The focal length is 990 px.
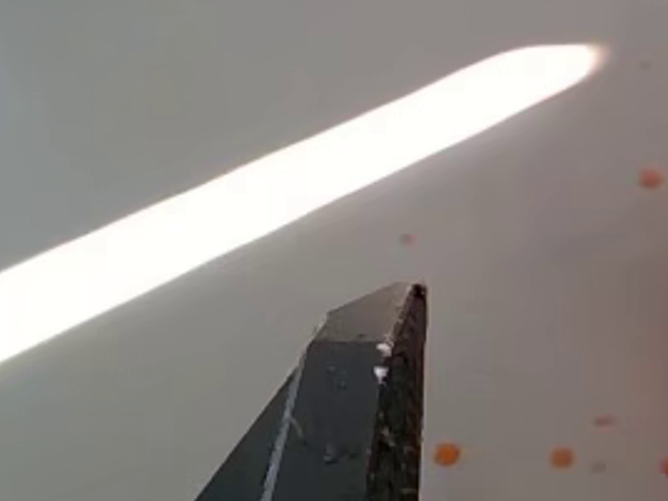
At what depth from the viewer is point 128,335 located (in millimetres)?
190

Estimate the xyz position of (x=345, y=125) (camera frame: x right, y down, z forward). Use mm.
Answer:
(2, -29, 227)

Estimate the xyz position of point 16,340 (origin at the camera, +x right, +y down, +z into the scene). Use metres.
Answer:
(-0.060, 0.017, 0.194)

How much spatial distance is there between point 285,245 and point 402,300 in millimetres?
106

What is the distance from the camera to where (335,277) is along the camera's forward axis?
0.628ft

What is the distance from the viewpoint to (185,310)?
19.2 cm

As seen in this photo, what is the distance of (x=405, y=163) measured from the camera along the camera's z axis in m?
0.21

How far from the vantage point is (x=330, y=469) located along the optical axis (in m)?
0.07

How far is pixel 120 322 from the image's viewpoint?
0.19 m

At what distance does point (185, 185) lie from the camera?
22.1 cm

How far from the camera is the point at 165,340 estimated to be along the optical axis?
0.19 m

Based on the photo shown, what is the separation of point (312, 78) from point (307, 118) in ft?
0.06

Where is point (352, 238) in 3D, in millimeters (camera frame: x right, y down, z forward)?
(4, -3, 199)

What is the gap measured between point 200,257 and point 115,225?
2.3 centimetres

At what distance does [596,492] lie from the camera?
0.14 meters
